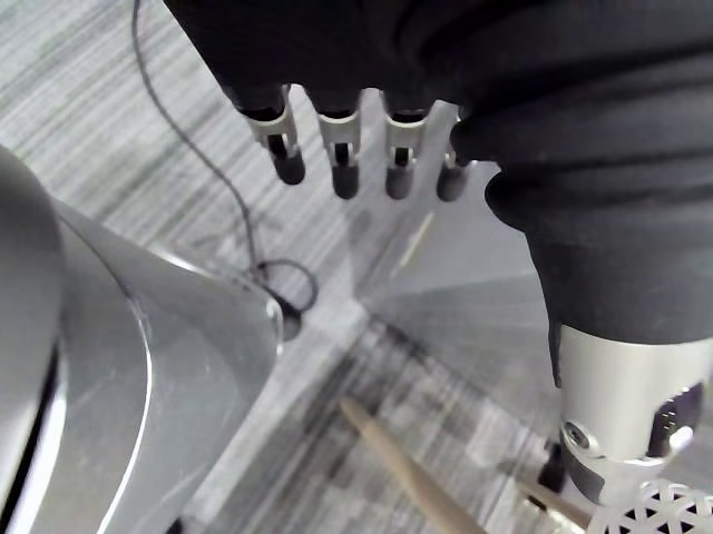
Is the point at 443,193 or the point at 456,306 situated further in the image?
the point at 456,306

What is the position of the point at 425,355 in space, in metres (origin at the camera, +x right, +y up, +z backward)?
(0.110, -0.146, -0.623)

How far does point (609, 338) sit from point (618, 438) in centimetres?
3.4

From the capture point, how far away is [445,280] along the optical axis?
331 millimetres

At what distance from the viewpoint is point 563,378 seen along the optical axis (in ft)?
0.289

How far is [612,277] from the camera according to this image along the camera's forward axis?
0.061m

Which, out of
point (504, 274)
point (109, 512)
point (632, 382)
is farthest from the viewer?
point (504, 274)

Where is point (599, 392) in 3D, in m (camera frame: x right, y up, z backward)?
(0.054, -0.026, -0.077)

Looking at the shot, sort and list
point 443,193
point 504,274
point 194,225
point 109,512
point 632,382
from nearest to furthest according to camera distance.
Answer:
point 632,382, point 109,512, point 443,193, point 504,274, point 194,225

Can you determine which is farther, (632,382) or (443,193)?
(443,193)

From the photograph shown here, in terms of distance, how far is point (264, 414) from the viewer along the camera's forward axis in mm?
519

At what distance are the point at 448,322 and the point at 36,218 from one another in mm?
388

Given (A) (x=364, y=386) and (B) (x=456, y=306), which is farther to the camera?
(A) (x=364, y=386)

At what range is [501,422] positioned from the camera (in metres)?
0.659

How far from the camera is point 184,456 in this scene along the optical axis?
0.513 feet

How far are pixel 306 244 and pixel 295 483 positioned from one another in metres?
0.379

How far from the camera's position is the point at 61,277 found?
8.9cm

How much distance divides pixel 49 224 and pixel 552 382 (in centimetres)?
47.2

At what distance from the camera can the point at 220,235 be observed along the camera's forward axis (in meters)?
0.531

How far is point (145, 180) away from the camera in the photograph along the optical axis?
510 mm

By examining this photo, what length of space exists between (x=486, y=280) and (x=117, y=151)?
1.822ft

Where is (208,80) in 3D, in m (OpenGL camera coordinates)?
(-0.259, 0.325, -0.560)

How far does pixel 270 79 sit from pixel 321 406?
52.7 cm
